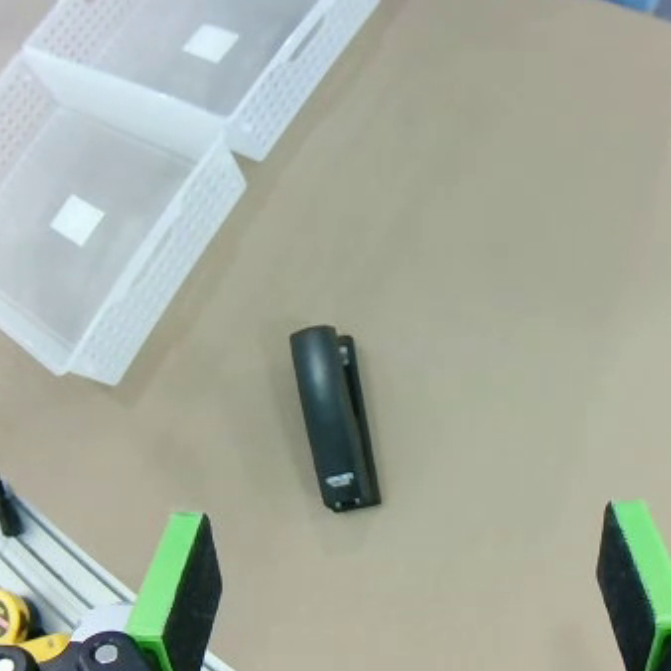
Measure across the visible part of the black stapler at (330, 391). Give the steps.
True span ≈ 11.6 cm
Edge pixels: (319, 327), (352, 509)
Span in the image = √((352 - 319)² + (509 - 327)²) = 185 px
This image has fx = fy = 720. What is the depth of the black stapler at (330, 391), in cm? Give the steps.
Depth = focal length × true span / span in the image = 720 × 11.6 / 185 = 45.1 cm
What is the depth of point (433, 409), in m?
0.473
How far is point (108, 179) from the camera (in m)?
0.603
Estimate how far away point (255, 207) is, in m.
0.560
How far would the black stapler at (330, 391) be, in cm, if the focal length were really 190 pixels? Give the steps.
Depth = focal length × true span / span in the image = 190 × 11.6 / 185 = 11.9 cm
